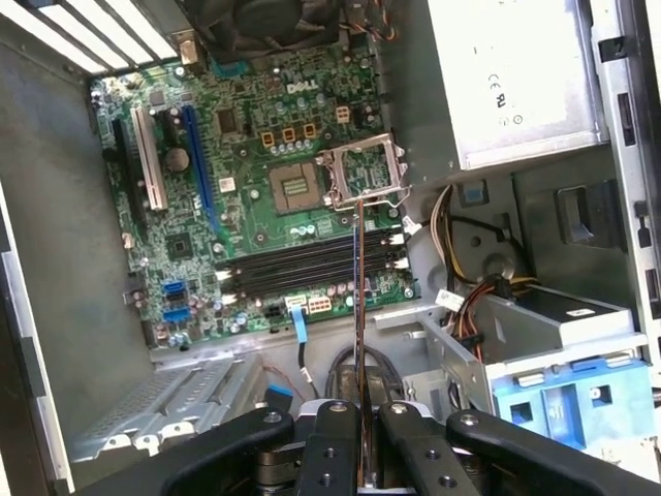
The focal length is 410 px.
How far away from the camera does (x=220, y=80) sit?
352mm

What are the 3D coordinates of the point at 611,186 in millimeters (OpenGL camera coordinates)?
(150, 36, -216)

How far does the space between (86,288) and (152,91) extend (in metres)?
0.177

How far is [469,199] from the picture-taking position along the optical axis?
0.368 m

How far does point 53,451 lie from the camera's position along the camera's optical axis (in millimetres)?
212

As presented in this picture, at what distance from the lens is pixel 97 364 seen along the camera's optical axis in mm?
292

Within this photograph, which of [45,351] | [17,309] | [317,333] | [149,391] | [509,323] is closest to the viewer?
[17,309]

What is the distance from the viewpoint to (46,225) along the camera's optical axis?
0.889 feet

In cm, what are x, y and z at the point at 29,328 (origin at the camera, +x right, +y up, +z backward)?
(-15.6, -3.9, -20.9)

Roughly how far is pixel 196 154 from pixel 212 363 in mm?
183

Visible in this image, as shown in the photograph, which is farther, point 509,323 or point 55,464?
point 509,323

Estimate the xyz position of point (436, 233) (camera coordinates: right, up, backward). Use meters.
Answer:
(0.093, 0.018, -0.361)

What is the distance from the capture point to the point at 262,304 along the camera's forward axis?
35.8 centimetres

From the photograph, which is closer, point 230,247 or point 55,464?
point 55,464

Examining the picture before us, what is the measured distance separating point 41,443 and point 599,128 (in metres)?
0.338

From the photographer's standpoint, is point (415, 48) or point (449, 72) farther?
point (415, 48)

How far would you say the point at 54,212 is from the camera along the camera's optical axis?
0.921ft

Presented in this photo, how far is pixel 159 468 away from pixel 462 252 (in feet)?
1.084

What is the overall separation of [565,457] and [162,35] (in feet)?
1.166

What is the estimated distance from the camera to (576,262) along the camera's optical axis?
0.922 feet

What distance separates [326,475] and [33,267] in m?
0.256

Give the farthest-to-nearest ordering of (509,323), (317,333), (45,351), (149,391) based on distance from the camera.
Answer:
(317,333) > (149,391) > (509,323) > (45,351)

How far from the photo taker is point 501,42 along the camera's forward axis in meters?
0.214
